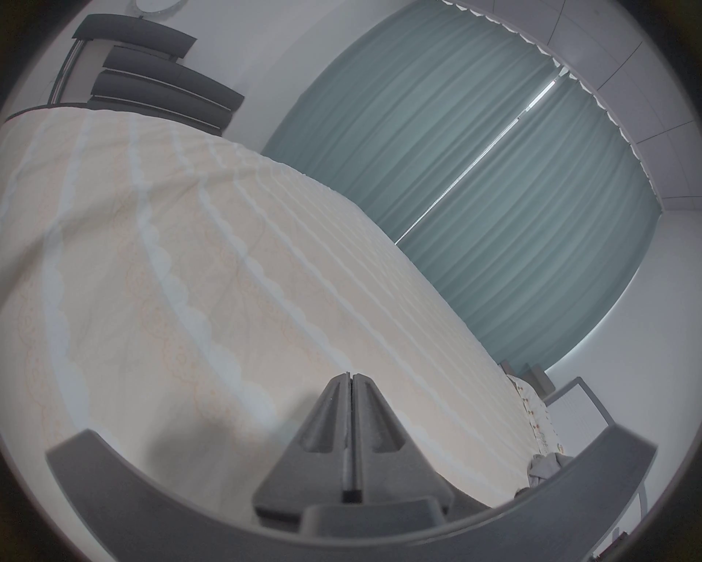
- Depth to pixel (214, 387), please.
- 0.077 m
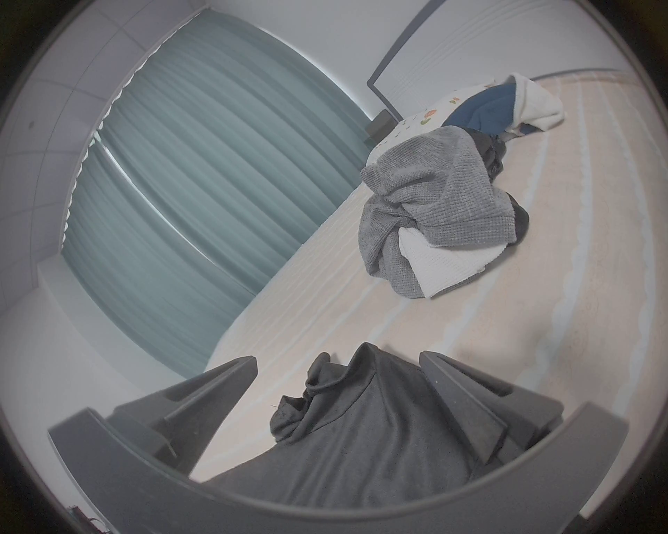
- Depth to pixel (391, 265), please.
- 0.222 m
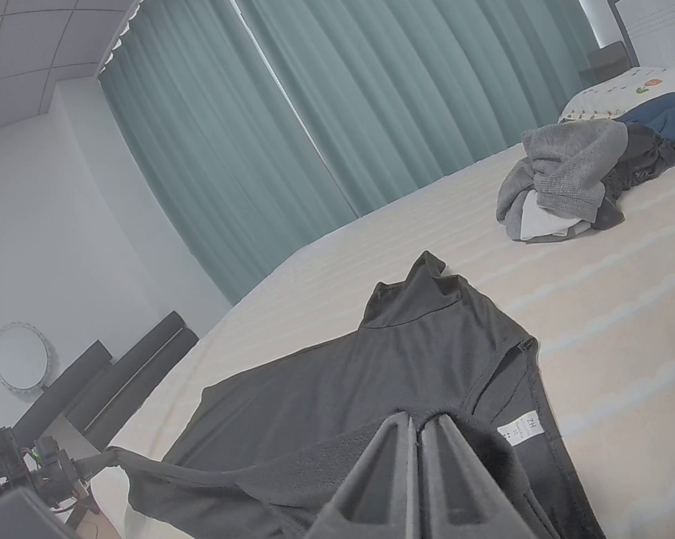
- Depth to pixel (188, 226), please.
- 2.422 m
